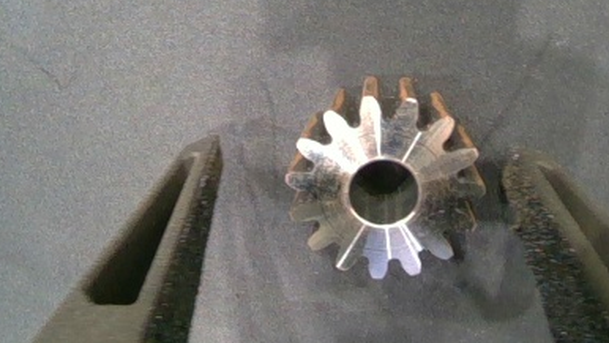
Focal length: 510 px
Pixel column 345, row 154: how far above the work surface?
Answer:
0.019 m.
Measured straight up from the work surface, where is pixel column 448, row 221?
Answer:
0.023 m.
